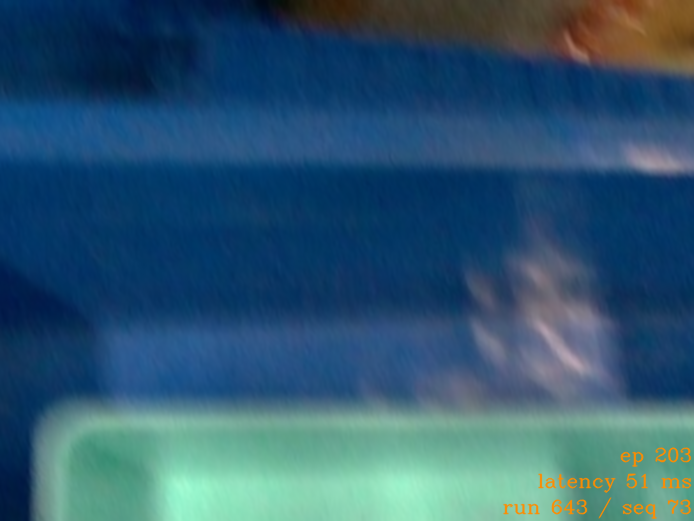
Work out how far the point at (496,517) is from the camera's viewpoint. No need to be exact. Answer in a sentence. It's roughly 417 millimetres from the lens.
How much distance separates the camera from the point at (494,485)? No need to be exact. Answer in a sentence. It's about 421 millimetres away.
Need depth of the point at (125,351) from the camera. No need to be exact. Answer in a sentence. Its depth is about 396 millimetres.
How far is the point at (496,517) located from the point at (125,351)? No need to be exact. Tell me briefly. About 182 millimetres apart.
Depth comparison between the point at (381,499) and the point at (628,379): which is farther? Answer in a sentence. It's the point at (628,379).
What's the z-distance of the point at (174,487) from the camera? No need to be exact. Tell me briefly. Around 378 millimetres.
